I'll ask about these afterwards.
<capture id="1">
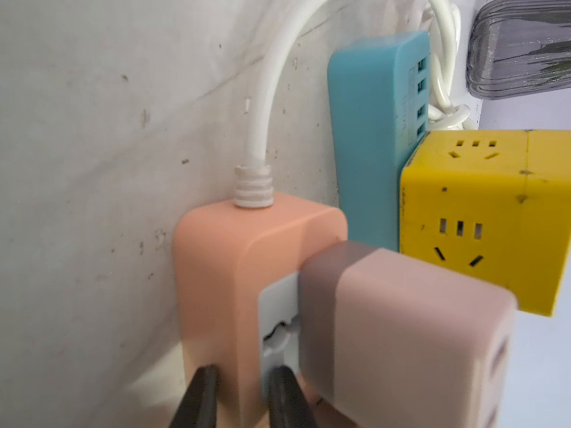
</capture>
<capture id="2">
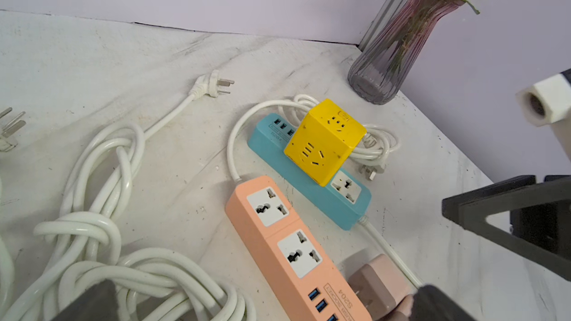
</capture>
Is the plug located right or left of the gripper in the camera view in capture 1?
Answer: Right.
